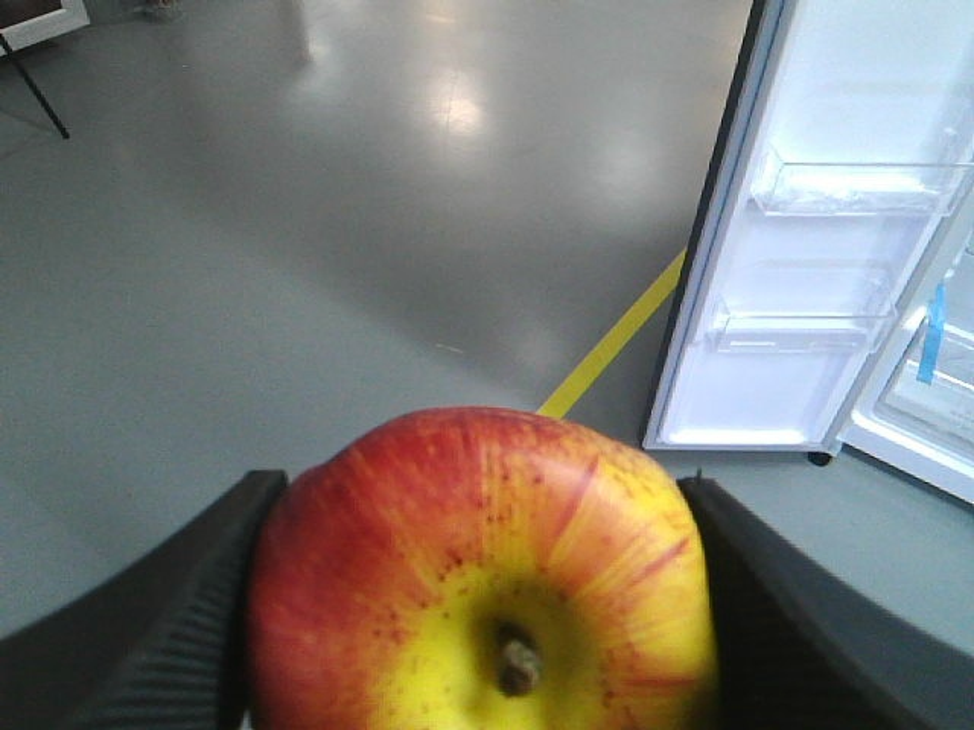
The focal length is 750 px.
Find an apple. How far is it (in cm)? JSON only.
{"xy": [489, 569], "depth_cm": 9.1}
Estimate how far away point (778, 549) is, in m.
0.093
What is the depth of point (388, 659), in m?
0.069
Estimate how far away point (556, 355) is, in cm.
178.9
